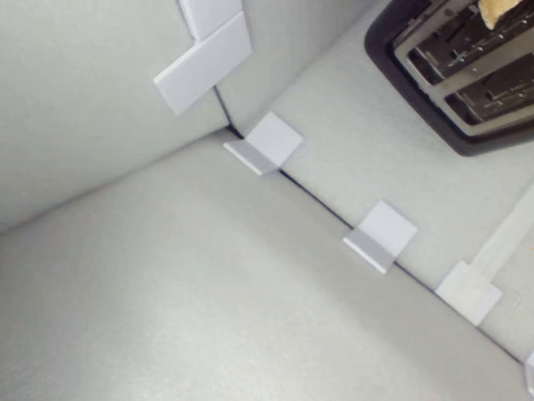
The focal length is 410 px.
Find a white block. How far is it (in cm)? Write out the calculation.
Location: (201, 67)
Edges: (164, 98), (247, 30)
Size in pixels = √((247 - 164)² + (98 - 30)²) = 107 px
Real size ≈ 12.9 cm
Distance from the camera = focal length · real size / size in pixels = 410 · 12.9 / 107 = 49.4 cm
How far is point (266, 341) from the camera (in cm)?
39.7
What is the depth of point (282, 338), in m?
0.405
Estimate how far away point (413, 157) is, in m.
0.652
